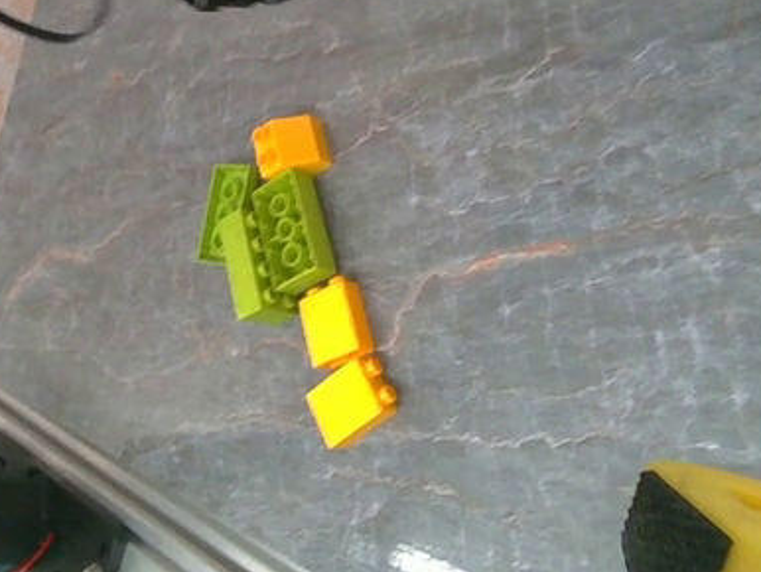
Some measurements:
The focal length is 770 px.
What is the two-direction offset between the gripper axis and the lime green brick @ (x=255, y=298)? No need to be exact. left: 0.01 metres; down: 0.16 metres
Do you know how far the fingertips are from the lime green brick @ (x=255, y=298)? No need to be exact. around 0.33 metres
